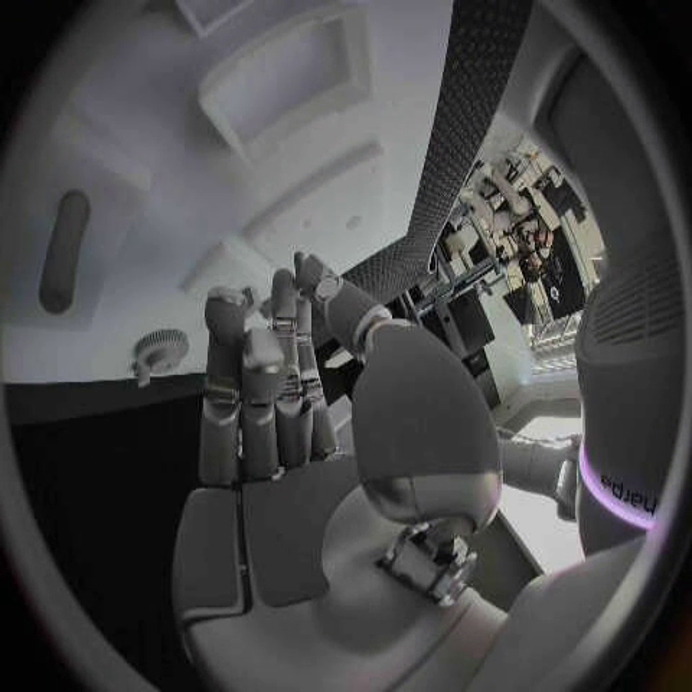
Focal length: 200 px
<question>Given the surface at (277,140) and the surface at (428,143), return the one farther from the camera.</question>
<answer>It's the surface at (428,143).</answer>
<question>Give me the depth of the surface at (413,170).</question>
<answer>Depth: 14.6cm.</answer>
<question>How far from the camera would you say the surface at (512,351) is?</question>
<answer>Its depth is about 262.1cm.</answer>
